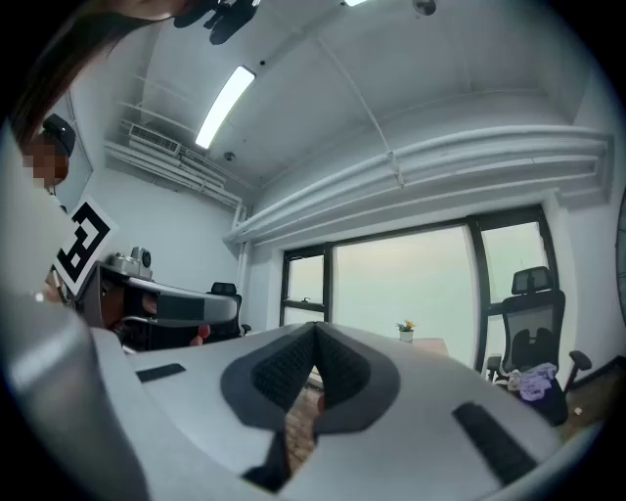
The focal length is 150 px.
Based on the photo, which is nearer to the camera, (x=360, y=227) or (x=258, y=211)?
(x=360, y=227)

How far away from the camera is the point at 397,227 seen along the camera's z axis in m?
1.461

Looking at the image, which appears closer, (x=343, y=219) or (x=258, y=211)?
(x=343, y=219)

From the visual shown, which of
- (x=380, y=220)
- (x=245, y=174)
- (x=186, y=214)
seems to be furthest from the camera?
(x=245, y=174)

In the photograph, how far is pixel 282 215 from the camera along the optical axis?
6.071 ft

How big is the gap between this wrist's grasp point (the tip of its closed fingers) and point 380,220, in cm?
148.1

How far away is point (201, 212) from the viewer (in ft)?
7.798

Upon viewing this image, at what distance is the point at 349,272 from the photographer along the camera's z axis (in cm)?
185.6

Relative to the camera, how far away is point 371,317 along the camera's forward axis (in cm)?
153.8

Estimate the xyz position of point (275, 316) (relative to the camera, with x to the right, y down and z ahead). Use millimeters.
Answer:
(-655, 1101, 2258)

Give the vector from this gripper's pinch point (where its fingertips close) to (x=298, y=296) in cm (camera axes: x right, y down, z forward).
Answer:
(-25.5, 70.5, 217.8)

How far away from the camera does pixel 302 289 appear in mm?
2269

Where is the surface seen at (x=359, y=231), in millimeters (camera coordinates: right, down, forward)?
(502, -205, 1630)

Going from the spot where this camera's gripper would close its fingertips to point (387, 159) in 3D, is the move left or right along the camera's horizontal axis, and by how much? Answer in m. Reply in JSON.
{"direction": "right", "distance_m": 0.522}

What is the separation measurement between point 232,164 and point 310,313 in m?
3.032

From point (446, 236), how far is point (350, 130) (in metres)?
1.899

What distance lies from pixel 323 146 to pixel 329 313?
8.239 ft

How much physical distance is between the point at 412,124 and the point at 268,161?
2.330m

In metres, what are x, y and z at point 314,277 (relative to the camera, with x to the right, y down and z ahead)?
(-0.012, 0.415, 2.167)

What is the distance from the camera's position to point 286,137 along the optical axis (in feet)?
6.420

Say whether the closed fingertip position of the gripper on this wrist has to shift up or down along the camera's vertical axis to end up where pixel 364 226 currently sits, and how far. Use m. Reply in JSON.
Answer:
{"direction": "up", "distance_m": 0.294}

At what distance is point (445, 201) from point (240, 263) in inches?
123.78

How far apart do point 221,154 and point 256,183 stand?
968 mm

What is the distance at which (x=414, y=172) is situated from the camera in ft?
3.123

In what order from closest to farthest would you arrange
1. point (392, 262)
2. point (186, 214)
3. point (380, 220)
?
point (380, 220) < point (392, 262) < point (186, 214)

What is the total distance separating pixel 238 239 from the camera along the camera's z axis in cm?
267.3

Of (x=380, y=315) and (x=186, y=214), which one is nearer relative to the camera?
(x=380, y=315)
